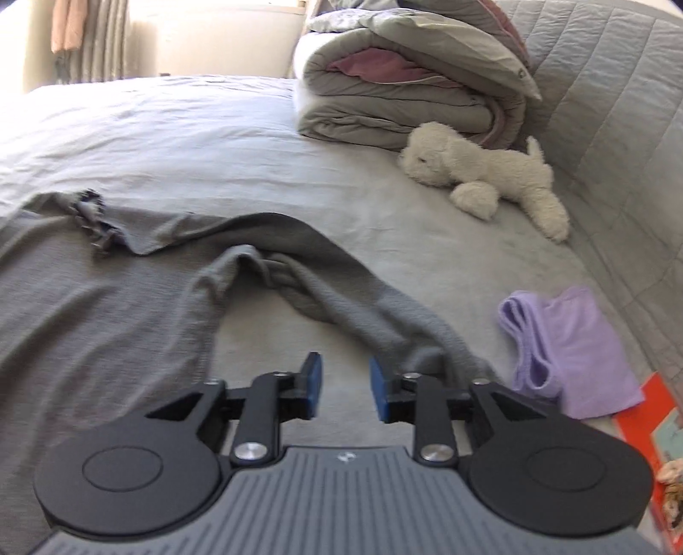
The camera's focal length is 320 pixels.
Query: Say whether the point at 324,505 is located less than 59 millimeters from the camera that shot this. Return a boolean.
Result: true
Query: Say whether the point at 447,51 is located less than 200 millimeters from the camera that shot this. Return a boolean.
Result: false
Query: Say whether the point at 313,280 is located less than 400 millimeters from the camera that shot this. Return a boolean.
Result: true
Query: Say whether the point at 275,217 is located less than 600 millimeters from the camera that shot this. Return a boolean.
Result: true
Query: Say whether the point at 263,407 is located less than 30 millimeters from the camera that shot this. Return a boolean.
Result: false
